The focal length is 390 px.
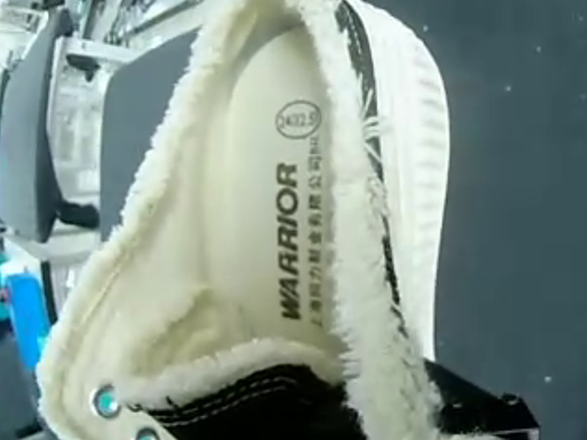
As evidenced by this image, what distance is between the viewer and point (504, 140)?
0.232 metres

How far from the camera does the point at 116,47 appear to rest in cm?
117.2

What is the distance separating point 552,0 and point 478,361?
27.4 cm

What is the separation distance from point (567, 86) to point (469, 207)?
0.363 ft

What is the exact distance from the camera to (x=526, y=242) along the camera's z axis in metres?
0.227

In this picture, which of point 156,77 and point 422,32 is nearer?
point 422,32

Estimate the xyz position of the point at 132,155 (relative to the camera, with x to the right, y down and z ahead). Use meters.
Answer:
(-0.240, -0.092, 0.538)

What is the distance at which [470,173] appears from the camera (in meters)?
0.249

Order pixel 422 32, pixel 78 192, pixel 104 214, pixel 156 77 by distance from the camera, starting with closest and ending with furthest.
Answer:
pixel 422 32, pixel 156 77, pixel 104 214, pixel 78 192

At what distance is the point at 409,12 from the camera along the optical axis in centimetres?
26.9

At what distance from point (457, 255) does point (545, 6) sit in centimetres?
19.5

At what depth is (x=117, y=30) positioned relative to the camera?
2043 mm

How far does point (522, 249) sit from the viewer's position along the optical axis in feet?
0.751

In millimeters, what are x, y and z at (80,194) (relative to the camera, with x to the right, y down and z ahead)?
(-1558, -182, 2528)

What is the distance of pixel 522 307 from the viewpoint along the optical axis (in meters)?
0.231

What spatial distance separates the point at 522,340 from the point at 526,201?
10.0 centimetres

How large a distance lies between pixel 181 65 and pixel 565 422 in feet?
1.780

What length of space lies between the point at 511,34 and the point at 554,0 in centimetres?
4.3

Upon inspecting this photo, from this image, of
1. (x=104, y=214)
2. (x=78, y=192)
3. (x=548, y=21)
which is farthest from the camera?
(x=78, y=192)

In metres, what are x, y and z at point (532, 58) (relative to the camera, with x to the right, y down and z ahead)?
(0.155, -0.114, 0.214)

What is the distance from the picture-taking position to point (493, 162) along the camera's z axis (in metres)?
0.239

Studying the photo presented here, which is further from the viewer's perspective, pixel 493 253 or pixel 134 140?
pixel 134 140

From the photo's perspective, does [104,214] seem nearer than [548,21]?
No
